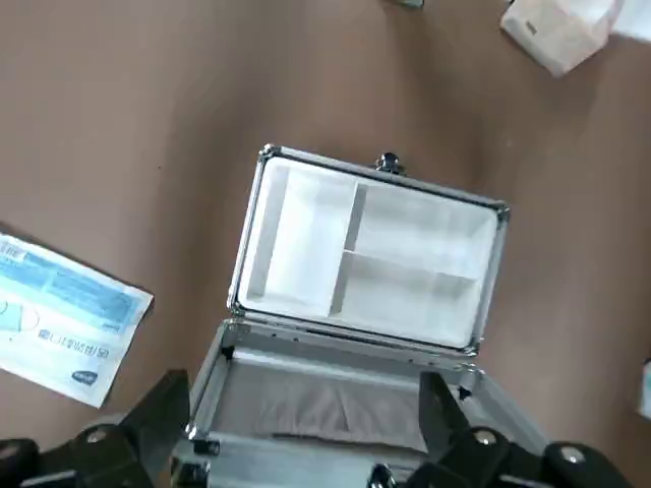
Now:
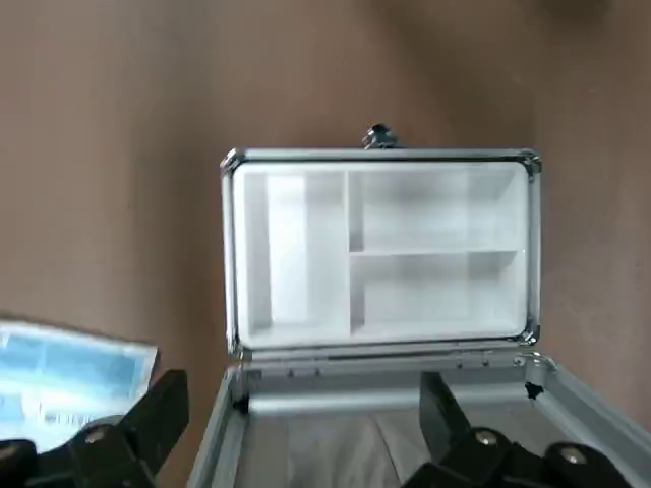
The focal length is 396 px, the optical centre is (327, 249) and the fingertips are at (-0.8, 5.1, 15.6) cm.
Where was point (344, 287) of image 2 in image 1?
[332, 277]
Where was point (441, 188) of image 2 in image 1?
[428, 216]
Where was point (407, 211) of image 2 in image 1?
[396, 228]
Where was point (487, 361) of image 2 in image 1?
[433, 362]
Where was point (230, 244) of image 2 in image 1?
[249, 218]
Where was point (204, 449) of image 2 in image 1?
[199, 381]
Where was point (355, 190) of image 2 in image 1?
[359, 200]
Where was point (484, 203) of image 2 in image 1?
[459, 236]
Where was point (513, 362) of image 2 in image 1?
[452, 367]
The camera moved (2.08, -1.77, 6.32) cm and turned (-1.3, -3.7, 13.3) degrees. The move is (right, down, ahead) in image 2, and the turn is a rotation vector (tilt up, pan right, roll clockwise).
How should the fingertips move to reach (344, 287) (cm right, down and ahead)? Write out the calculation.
Same point in image 1: (332, 277)
Lens distortion: small
Corrected for the turn = (332, 277) rotated by (1.3, 3.7, -13.3) degrees = (363, 263)
Shift in y = 263 - 287 = -24 px
Pixels from centre = 263 - 249 = 14 px
Depth = (focal length * move down - pixels from centre * move ahead) / shift = (396 * (-1.77) - 14 * 6.32) / (-24) = (-700.92 - 88.48) / (-24) = -789.4 / (-24) = 32.9 cm
Right of the camera = (x - centre x) * depth / focal length = (344 - 327) * 32.9 / 396 = 1.4 cm
Down from the camera = (y - centre y) * depth / focal length = (287 - 249) * 32.9 / 396 = 3.2 cm
From the fingertips = (right, down, depth) - fingertips = (1.4, 3.2, 32.9) - (-0.8, 5.1, 15.6) = (2.2, -1.9, 17.3) cm
Is that point where the fingertips would close? no
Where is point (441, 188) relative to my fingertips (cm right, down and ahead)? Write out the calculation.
Same point in image 1: (428, 216)
Lens distortion: small
Corrected for the turn = (428, 216) rotated by (1.3, 3.7, -13.3) degrees = (444, 180)
Shift in y = 180 - 188 = -8 px, too small to triangulate
Depth by eye ≈ 34.3 cm
Right of the camera = (x - centre x) * depth / focal length = (441 - 327) * 34.3 / 396 = 9.9 cm
Down from the camera = (y - centre y) * depth / focal length = (188 - 249) * 34.3 / 396 = -5.3 cm
From the fingertips = (right, down, depth) - fingertips = (9.9, -5.3, 34.3) - (-0.8, 5.1, 15.6) = (10.7, -10.4, 18.7) cm
Is that point where the fingertips would close? no
